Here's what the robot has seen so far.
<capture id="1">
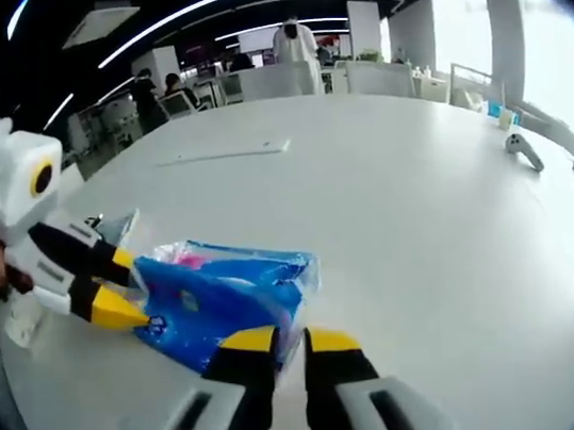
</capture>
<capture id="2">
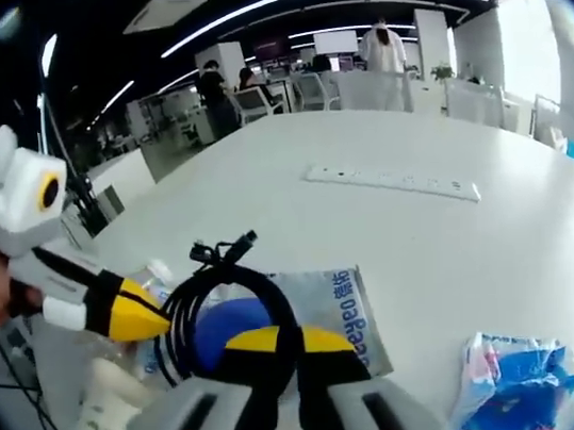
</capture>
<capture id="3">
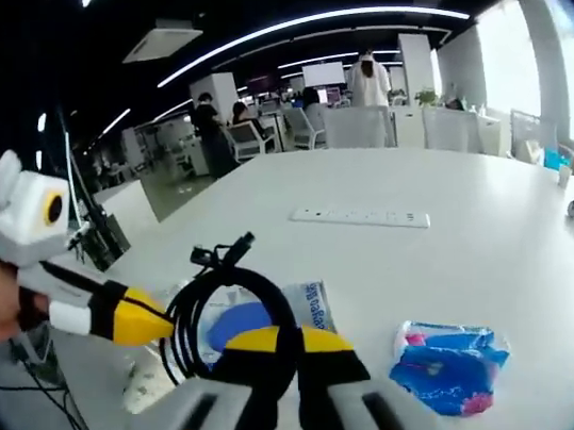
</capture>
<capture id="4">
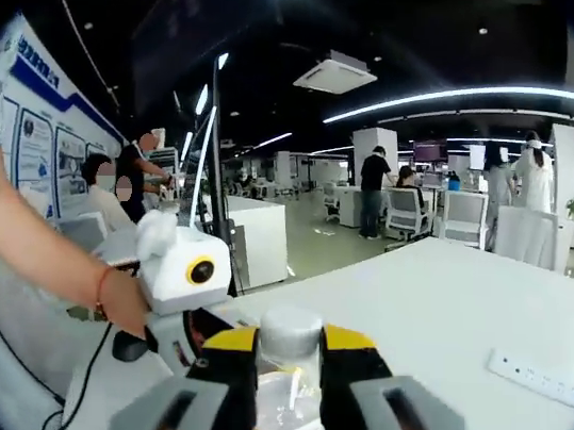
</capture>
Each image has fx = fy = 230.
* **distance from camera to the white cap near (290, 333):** 0.10 metres
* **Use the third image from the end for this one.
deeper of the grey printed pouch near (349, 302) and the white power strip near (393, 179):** The white power strip
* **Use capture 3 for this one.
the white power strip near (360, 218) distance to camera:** 0.44 metres
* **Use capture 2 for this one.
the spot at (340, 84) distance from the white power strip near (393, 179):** 1.05 metres
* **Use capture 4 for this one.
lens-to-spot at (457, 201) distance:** 1.68 metres
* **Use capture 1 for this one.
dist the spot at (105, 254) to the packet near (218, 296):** 0.12 metres
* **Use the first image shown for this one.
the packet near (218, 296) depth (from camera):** 0.13 metres
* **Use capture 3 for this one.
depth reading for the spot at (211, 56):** 4.01 metres
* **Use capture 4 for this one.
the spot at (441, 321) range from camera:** 0.30 metres
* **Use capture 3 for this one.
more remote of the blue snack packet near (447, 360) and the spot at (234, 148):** The spot at (234, 148)
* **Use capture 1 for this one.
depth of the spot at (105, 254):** 0.15 metres
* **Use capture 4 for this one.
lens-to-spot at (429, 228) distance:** 2.52 metres
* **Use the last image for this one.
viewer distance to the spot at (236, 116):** 4.90 metres
